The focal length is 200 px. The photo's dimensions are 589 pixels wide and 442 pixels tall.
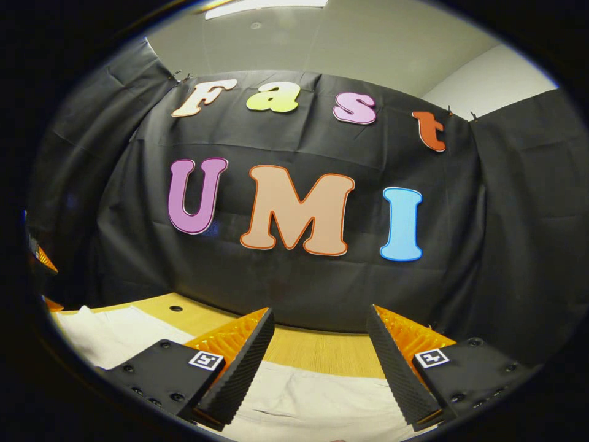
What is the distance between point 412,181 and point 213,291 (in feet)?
3.22

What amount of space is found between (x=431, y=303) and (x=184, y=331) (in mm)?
1005

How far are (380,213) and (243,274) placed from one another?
1.893 feet

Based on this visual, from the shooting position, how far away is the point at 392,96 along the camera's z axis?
845 millimetres

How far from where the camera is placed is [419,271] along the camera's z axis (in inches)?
26.28

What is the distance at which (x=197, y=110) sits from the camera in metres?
0.77

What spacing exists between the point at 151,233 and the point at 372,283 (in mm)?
933

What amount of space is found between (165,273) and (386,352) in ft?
2.94

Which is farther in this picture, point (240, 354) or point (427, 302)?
point (427, 302)

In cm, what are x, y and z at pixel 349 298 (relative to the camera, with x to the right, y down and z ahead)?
(19.5, 32.5, 65.4)

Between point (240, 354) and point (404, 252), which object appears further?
point (404, 252)

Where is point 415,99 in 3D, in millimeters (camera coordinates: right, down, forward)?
(758, -932, 881)

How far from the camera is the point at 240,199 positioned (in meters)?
0.68

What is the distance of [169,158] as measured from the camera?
702 millimetres

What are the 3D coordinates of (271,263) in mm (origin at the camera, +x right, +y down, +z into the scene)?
(-83, 168, 674)

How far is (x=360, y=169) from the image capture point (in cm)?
71.7

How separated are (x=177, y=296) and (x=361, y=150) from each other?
1.09 meters

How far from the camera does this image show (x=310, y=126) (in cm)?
73.9

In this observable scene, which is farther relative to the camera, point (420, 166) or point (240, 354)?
point (420, 166)

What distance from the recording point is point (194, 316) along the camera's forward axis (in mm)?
602

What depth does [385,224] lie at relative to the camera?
69.9cm
